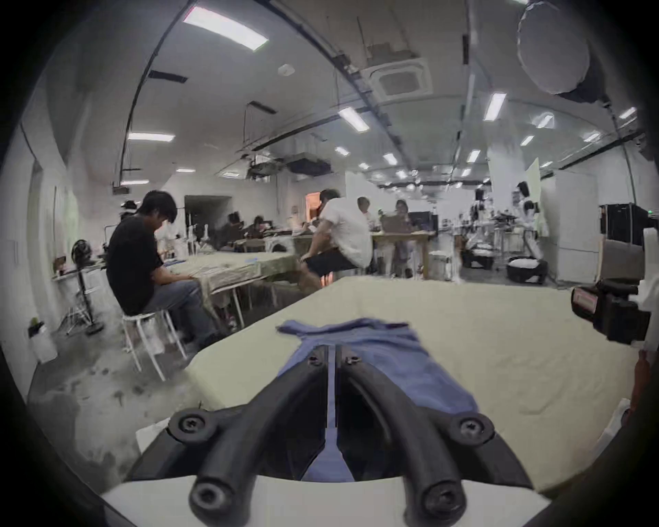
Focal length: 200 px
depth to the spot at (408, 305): 82 centimetres.
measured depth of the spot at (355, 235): 170 centimetres.
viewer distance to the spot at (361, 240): 172 centimetres.
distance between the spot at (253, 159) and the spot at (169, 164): 349 centimetres.
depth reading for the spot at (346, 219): 168 centimetres.
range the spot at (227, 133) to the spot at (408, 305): 825 centimetres.
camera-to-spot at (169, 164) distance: 520 centimetres.
